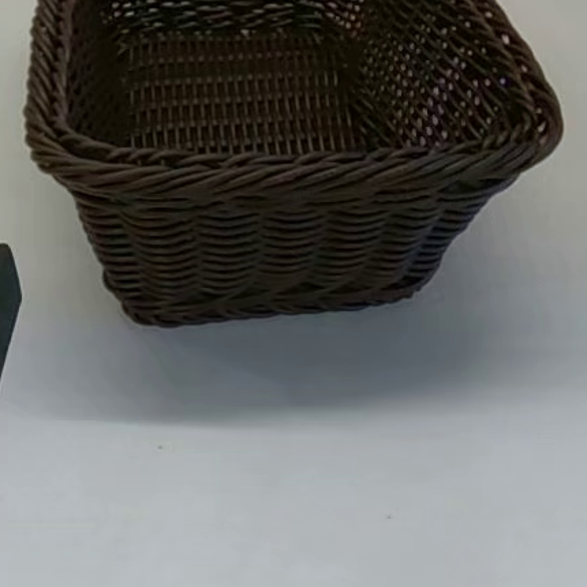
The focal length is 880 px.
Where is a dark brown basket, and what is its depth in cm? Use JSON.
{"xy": [291, 100], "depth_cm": 50.0}
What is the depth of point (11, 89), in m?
0.518
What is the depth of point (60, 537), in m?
0.297
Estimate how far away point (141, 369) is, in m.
0.355
